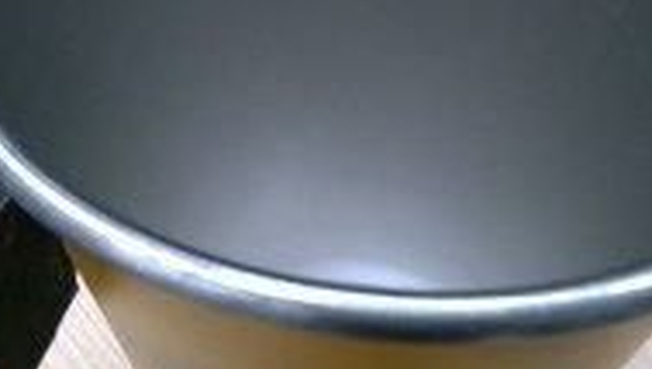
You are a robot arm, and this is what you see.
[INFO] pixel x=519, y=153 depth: 10.5 centimeters
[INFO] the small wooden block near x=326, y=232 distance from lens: not in view
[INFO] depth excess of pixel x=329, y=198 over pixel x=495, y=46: 2.5 centimeters
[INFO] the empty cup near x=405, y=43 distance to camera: 10.8 centimeters
